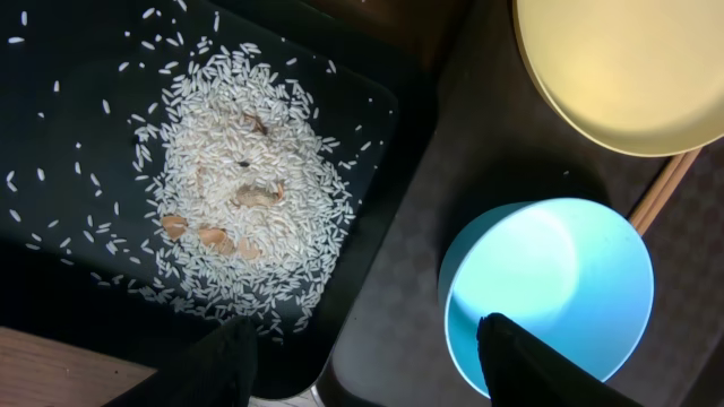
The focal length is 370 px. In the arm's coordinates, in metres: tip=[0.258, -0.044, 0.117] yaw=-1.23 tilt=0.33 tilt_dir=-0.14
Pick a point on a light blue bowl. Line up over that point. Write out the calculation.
Light blue bowl: pixel (546, 263)
Where the gripper would land: (330, 226)
Gap right in the image ≈ 0.141 m
Gap up in the image ≈ -0.029 m
Image right, in the arm's axes = (cos(yaw), sin(yaw)) = (cos(-1.23), sin(-1.23)) = (0.334, -0.942)
Image up, in the arm's axes = (-sin(yaw), cos(yaw)) = (0.942, 0.334)
Move = gap right * image right + gap up * image up = 0.141 * (0.334, -0.942) + (-0.029) * (0.942, 0.334) = (0.020, -0.143) m
New position = tip + move = (0.258, -0.044) + (0.020, -0.143) = (0.278, -0.187) m
Length of the move = sqrt(0.020^2 + (-0.143)^2) = 0.144 m
Lined up before moving (within 0.02 m)? 0.144 >= 0.02, so no
